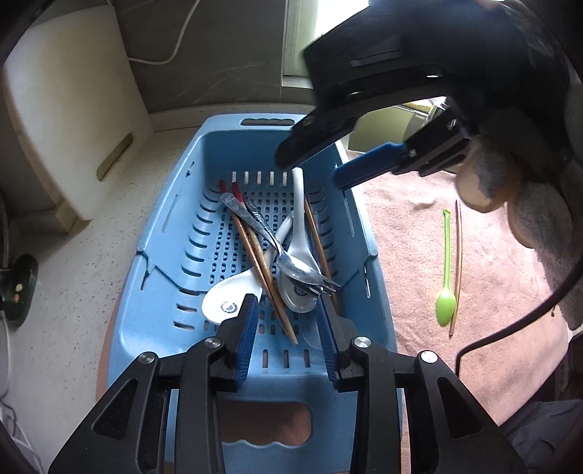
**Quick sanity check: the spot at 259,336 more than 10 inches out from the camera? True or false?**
false

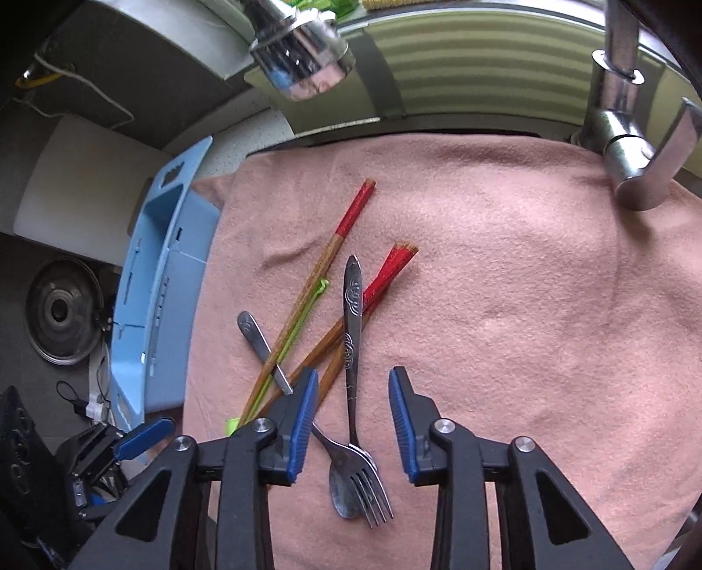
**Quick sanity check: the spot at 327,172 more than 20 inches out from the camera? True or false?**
false

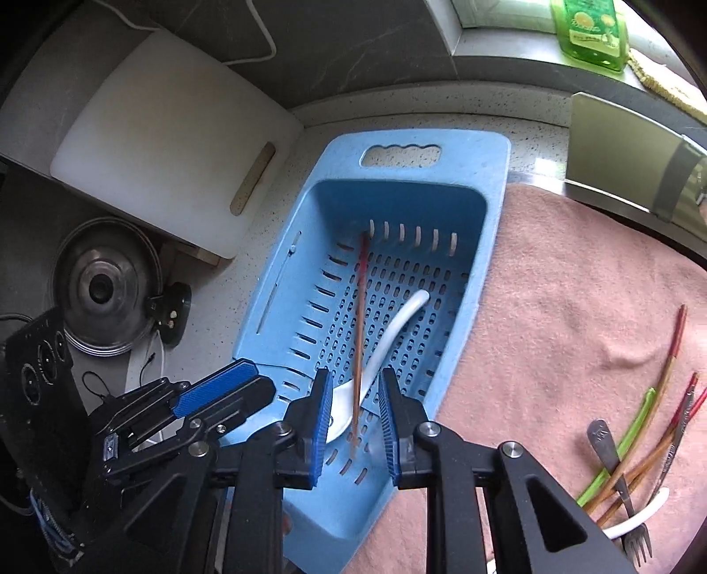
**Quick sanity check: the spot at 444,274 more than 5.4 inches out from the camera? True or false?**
true

